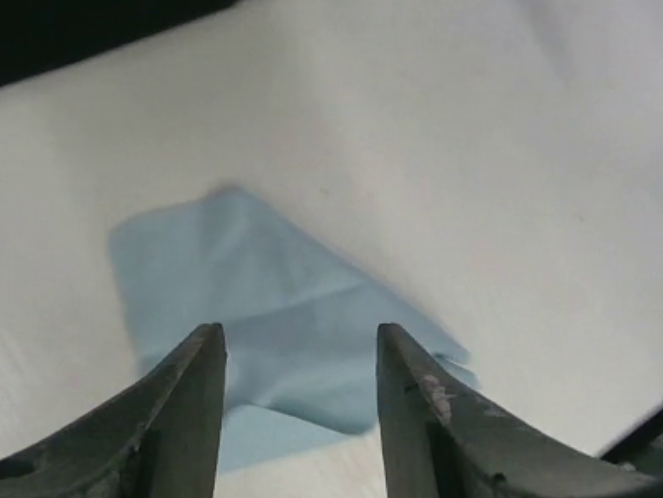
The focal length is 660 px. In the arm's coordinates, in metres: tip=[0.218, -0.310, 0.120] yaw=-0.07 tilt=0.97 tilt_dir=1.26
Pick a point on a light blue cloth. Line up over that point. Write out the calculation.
Light blue cloth: pixel (217, 258)
Spot straight below the gripper: (207, 316)
Offset right in the picture ≈ 0.003 m
Offset up in the picture ≈ 0.022 m
Picture right, in the arm's axes = (cos(yaw), sin(yaw)) = (cos(-0.07), sin(-0.07)) = (0.998, -0.070)
Picture up, in the arm's axes = (-sin(yaw), cos(yaw)) = (0.070, 0.998)
Move = offset right × picture right + offset up × picture up = 0.003 × (0.998, -0.070) + 0.022 × (0.070, 0.998) = (0.005, 0.022) m
Target = tip + move = (0.218, -0.310) + (0.005, 0.022) = (0.223, -0.288) m
Distance to move = √(0.005² + 0.022²) = 0.023 m
Already lined up (within 0.02 m)? 0.023 ≥ 0.02, so no
